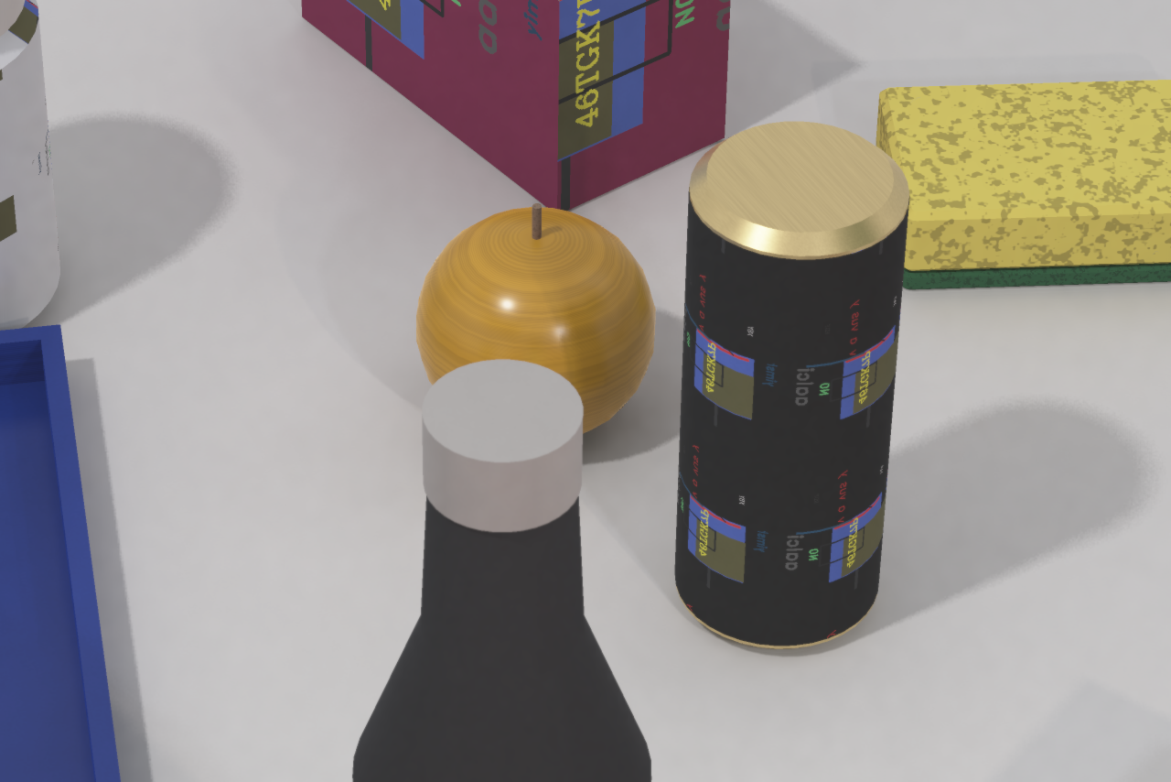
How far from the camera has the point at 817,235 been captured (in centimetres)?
96.4

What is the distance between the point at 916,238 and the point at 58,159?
257mm

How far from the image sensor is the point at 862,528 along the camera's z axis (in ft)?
3.374

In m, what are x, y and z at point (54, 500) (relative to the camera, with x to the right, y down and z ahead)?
(-0.141, 0.029, 1.085)

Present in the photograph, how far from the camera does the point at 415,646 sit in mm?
793

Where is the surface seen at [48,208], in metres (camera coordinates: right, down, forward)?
(-0.149, -0.051, 1.131)

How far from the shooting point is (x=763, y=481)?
1.008 meters

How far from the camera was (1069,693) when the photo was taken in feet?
3.404

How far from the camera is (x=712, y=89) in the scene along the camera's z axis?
47.42 inches

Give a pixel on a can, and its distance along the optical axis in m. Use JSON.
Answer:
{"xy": [788, 382], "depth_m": 0.988}

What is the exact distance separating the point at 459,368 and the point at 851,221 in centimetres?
22.0

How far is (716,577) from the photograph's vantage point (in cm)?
103.6

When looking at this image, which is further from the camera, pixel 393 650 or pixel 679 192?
pixel 679 192

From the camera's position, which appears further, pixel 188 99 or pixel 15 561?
pixel 188 99

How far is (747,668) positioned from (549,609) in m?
0.274

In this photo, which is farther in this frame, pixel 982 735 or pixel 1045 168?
pixel 1045 168

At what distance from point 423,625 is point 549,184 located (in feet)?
1.351

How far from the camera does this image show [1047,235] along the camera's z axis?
3.790ft
